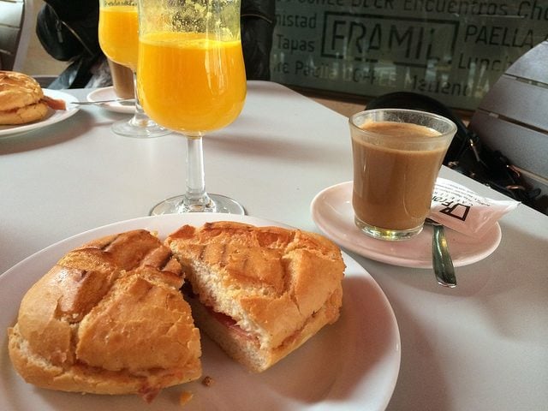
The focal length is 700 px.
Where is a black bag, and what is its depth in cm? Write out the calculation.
Pixel: (466, 148)
Edge pixels: (389, 93), (534, 201)
Span in pixels = √((534 - 389)² + (201 - 93)²) = 181 px
Actual span ≈ 19.4 cm
Depth = focal length × actual span / span in pixels = 700 × 19.4 / 181 = 75.0 cm
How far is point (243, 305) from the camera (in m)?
0.38
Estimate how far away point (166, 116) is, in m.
0.51
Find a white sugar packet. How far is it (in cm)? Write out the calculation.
Pixel: (466, 208)
Edge pixels: (431, 200), (510, 211)
Span in pixels = √((510 - 431)² + (211 - 200)²) = 80 px
Actual span ≈ 5.7 cm
Depth = focal length × actual span / span in pixels = 700 × 5.7 / 80 = 49.9 cm
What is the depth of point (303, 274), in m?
0.40
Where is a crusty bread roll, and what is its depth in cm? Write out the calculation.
Pixel: (108, 321)
Edge pixels: (8, 345), (187, 304)
Span in pixels = √((187 - 8)² + (345 - 304)²) = 184 px
Actual span ≈ 9.7 cm
Depth = focal length × actual span / span in pixels = 700 × 9.7 / 184 = 36.9 cm
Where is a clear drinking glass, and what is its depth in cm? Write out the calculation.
Pixel: (396, 169)
Edge pixels: (382, 239), (408, 110)
Span in pixels = √((408 - 382)² + (239 - 110)²) = 132 px
Actual span ≈ 9.1 cm
Depth = focal length × actual span / span in pixels = 700 × 9.1 / 132 = 48.3 cm
